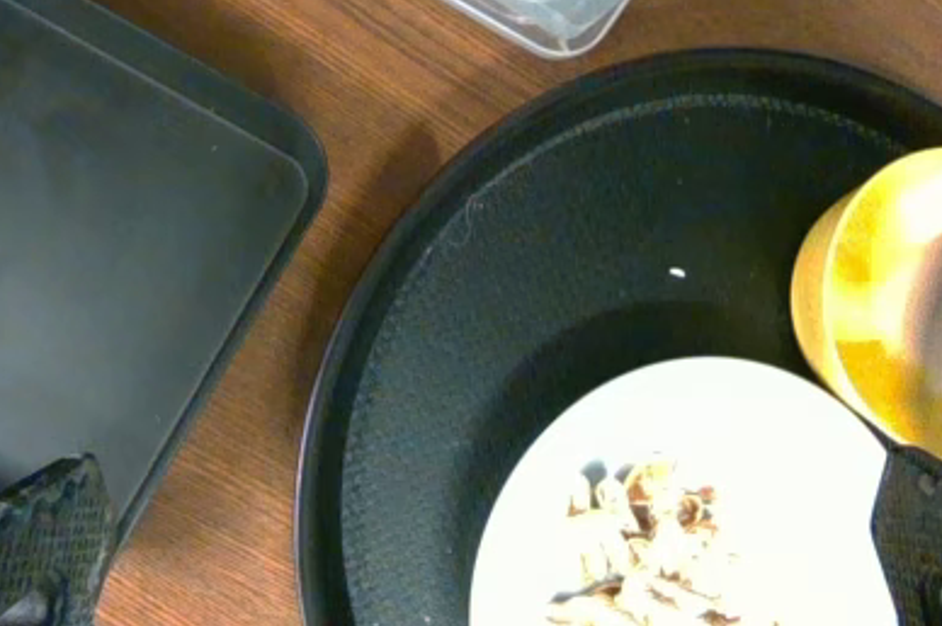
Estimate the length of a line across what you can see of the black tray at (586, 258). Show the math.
Actual span ≈ 29.7 cm
Edge pixels: (297, 532), (871, 76)
Span in pixels = √((871 - 297)² + (532 - 76)²) = 733 px
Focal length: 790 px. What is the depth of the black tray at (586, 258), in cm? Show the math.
Distance = focal length · actual span / span in pixels = 790 · 29.7 / 733 = 32.0 cm
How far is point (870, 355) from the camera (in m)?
0.30
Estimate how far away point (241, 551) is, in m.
0.29
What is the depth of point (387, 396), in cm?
30.7
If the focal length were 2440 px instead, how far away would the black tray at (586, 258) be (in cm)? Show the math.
Distance = focal length · actual span / span in pixels = 2440 · 29.7 / 733 = 98.9 cm
